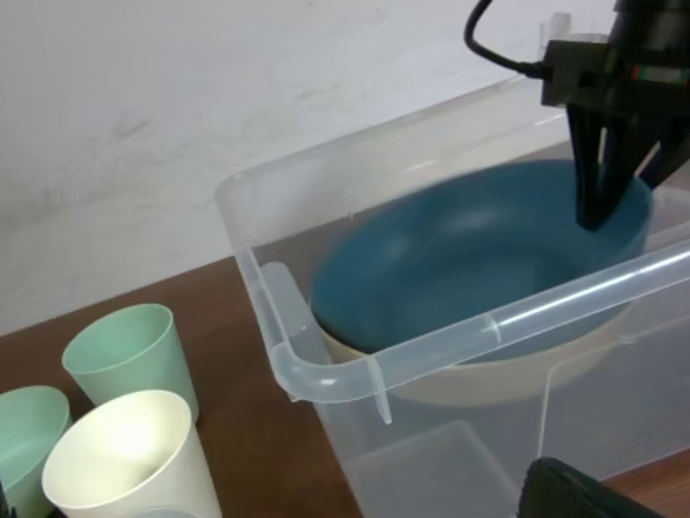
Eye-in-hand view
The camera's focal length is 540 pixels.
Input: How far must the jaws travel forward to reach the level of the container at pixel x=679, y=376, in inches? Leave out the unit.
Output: 5
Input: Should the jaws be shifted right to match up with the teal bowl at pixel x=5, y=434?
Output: No
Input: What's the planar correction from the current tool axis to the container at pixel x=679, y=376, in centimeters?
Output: right: 18, then down: 6
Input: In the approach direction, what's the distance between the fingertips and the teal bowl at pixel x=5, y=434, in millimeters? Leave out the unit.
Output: 255
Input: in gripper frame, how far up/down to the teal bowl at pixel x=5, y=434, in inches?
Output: down: 8
